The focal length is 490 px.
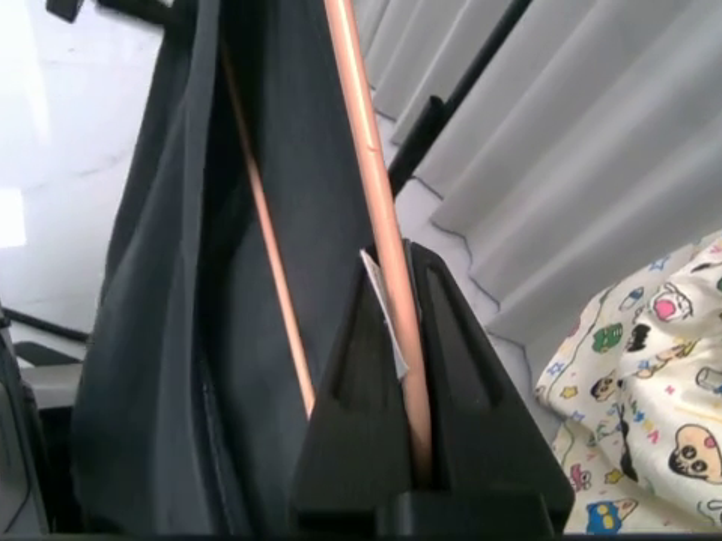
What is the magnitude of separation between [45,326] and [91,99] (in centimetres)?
70.2

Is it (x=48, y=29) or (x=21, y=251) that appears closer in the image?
(x=21, y=251)

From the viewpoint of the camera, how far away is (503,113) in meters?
1.428

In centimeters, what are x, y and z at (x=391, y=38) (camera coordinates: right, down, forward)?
(11.1, -83.9, 173.7)

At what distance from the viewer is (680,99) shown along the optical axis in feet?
3.338

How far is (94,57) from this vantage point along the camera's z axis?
4.770 ft

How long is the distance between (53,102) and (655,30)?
5.016 ft

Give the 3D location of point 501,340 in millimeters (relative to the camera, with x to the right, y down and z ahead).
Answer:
(438, 216, 1512)

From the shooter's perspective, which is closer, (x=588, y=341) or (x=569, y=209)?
(x=588, y=341)

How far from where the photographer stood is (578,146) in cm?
125.3

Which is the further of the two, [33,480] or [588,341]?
[588,341]

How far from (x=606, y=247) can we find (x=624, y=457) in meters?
0.852

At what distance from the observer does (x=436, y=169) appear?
5.590 ft

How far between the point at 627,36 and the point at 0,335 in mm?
1295

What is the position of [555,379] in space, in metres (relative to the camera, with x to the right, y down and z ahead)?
(0.270, 0.151, 0.672)

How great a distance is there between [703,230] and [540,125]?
0.497 metres

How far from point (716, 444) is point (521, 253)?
1113 mm

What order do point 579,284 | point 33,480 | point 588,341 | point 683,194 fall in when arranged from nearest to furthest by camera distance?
point 33,480
point 588,341
point 683,194
point 579,284

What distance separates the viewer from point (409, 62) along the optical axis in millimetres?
1691

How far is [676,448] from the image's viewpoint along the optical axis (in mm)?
400

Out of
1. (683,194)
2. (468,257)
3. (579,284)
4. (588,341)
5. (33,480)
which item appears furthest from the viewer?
(468,257)

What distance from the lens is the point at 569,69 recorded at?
121.5 centimetres

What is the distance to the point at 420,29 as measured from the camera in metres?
1.603
